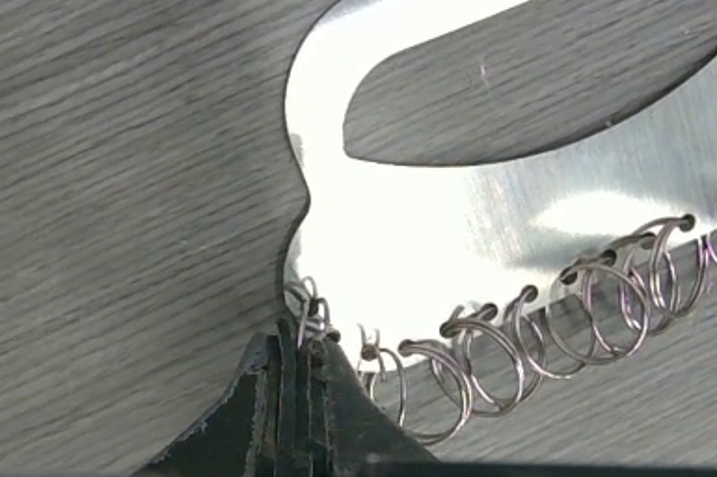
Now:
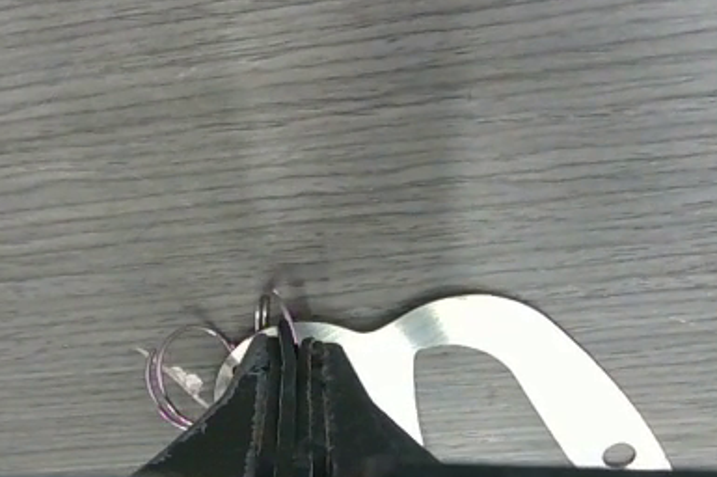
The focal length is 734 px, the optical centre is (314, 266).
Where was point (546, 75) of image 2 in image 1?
[199, 353]
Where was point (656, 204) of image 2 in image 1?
hidden
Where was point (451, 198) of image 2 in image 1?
hidden
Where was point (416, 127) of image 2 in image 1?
[112, 425]
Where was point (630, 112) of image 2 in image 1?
hidden
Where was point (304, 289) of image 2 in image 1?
out of view
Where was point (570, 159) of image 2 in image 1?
hidden
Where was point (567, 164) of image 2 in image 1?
hidden
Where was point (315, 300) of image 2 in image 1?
out of view
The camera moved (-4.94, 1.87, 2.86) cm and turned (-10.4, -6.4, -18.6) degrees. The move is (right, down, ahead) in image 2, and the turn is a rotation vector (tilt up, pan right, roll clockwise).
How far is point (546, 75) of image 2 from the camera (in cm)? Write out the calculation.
Match in image 1: (199, 353)
Lens distortion: small
Corrected for the turn = (199, 353) rotated by (10.4, 6.4, 18.6) degrees = (281, 194)
Shift in x = 281 - 546 = -265 px
Pixels from centre = 281 - 314 = -33 px
Depth = (focal length * move right - pixels from centre * move ahead) / shift = (734 * (-4.94) - (-33) * 2.86) / (-265) = (-3625.96 - (-94.38)) / (-265) = -3531.58 / (-265) = 13.3 cm
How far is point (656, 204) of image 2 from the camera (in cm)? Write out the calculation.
Match in image 1: hidden, so can't triangulate
Estimated depth ≈ 14.2 cm
